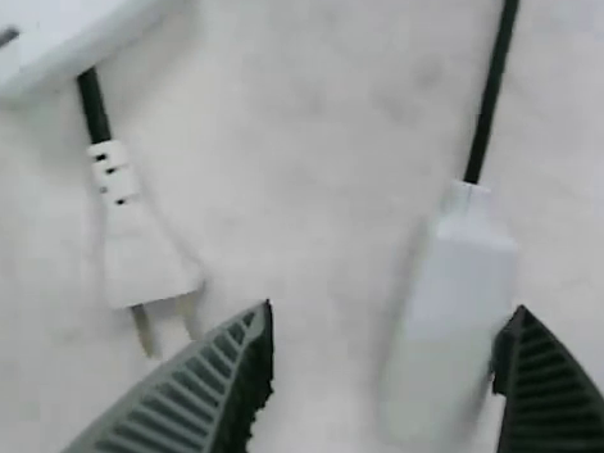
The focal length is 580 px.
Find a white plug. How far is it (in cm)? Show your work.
Location: (458, 303)
Endpoints: (416, 442), (490, 205)
Apparent size = sqrt((490 - 416)**2 + (442 - 205)**2) = 248 px
Real size ~ 6.6 cm
Distance = focal length * real size / apparent size = 580 * 6.6 / 248 = 15.4 cm
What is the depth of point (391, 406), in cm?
15.3
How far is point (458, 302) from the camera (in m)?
0.145
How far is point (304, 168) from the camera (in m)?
0.140
